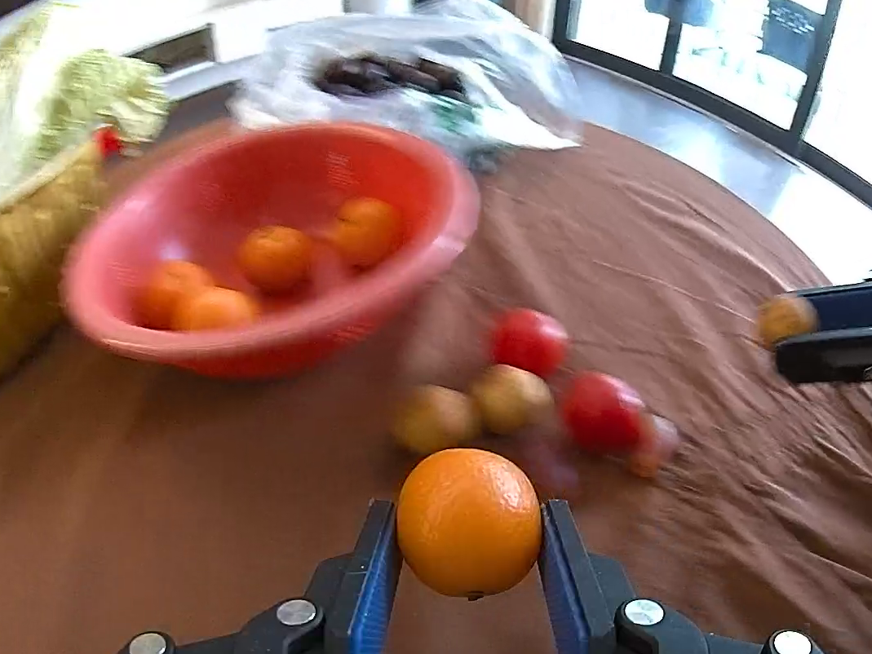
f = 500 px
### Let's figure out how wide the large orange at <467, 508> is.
0.03 m

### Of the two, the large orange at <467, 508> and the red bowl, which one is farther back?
The red bowl

